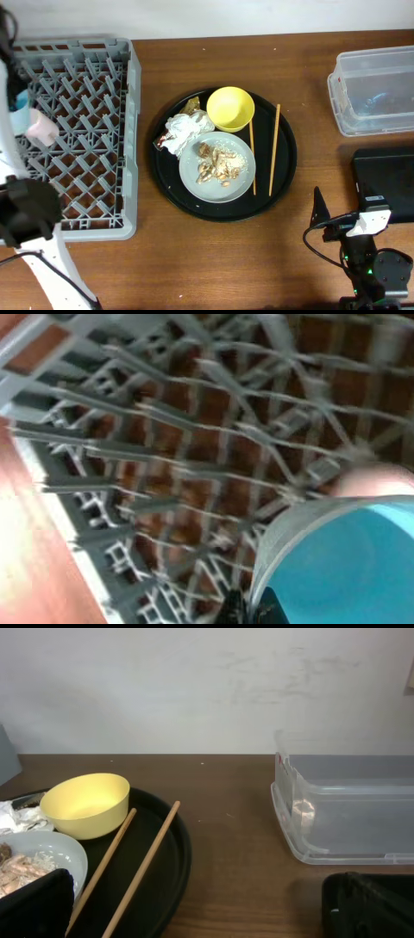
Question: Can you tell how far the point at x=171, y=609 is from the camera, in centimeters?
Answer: 33.3 cm

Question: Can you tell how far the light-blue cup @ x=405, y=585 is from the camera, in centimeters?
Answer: 12.3 cm

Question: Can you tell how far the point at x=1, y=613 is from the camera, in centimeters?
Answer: 42.9 cm

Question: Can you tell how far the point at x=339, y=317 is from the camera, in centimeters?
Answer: 27.9 cm

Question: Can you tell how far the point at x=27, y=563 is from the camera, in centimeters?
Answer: 41.7 cm

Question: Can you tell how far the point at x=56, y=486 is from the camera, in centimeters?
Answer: 29.7 cm

